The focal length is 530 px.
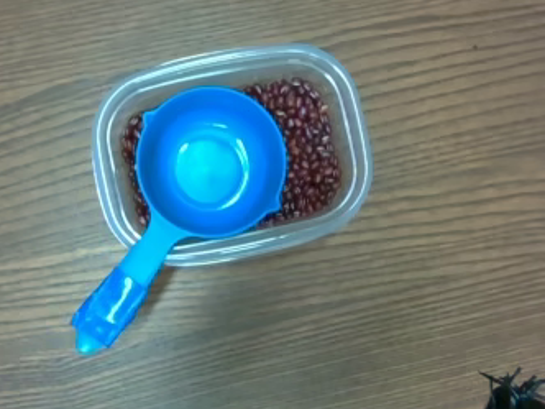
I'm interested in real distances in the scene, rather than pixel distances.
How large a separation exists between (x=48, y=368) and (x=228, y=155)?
19.9 cm

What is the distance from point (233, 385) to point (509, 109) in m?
0.286

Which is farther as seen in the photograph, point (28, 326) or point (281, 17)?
point (281, 17)

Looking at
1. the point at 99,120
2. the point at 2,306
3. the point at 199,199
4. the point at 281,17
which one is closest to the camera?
the point at 99,120

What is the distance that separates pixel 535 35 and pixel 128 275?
0.345 meters

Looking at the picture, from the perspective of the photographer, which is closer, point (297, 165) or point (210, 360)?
point (297, 165)

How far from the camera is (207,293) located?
377 millimetres

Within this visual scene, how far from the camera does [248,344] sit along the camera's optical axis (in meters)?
0.379

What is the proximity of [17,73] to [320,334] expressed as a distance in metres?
0.288

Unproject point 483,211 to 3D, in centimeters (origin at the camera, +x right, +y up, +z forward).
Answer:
(15.3, -0.5, 40.5)

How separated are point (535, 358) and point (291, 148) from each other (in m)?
0.244

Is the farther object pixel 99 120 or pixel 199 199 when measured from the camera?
pixel 199 199

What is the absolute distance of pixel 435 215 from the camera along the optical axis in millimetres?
400

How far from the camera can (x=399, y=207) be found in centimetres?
39.7

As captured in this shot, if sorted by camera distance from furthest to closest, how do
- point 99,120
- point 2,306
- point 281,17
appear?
point 281,17
point 2,306
point 99,120

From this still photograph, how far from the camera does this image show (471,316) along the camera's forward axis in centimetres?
39.9

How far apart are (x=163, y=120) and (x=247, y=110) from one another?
0.164 ft

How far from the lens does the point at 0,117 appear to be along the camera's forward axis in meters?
0.366

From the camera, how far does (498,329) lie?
401 mm

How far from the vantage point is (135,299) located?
29.4 centimetres

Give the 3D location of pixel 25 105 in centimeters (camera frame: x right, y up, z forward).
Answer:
(-17.8, 7.1, 36.9)

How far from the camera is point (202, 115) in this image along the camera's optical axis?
0.326 metres

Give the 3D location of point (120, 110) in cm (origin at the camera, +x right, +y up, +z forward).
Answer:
(-8.9, 5.5, 30.7)
